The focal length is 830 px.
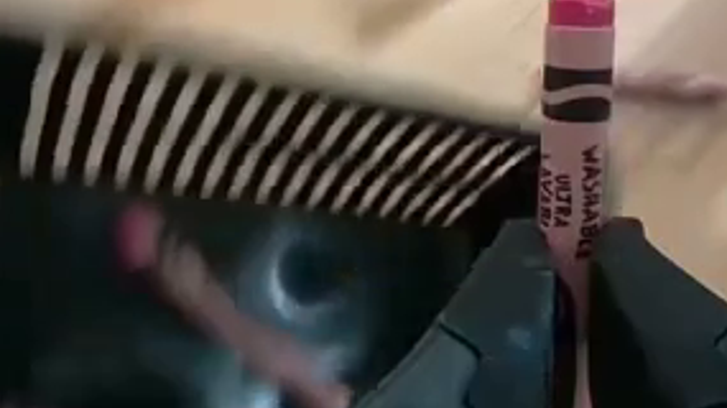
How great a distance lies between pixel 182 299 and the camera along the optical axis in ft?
0.706

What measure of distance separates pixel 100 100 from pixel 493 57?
14.0 cm

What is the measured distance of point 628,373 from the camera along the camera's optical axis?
7.2cm

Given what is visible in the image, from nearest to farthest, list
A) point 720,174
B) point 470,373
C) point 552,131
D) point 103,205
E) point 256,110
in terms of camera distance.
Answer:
1. point 470,373
2. point 552,131
3. point 256,110
4. point 103,205
5. point 720,174

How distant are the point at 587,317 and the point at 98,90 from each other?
0.424ft

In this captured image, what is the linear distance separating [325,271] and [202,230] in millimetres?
34

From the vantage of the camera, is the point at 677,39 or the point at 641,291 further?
the point at 677,39

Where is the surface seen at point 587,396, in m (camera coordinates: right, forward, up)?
(0.024, 0.089, -0.021)

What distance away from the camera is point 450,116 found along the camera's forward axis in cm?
19.9

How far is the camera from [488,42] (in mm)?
280

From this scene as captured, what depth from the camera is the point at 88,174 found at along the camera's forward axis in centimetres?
21.1

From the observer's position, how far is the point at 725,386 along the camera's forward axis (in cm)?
6.2

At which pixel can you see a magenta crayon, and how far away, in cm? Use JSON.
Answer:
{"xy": [575, 62], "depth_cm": 9.4}

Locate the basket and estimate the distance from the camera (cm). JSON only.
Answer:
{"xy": [47, 141], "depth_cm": 19.7}

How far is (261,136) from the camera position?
0.201m

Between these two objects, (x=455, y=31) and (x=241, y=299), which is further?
(x=455, y=31)

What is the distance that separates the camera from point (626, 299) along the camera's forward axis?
0.078 m

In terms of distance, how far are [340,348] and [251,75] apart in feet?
0.270

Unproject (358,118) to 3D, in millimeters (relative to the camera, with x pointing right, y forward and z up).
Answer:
(-1, 197, 20)
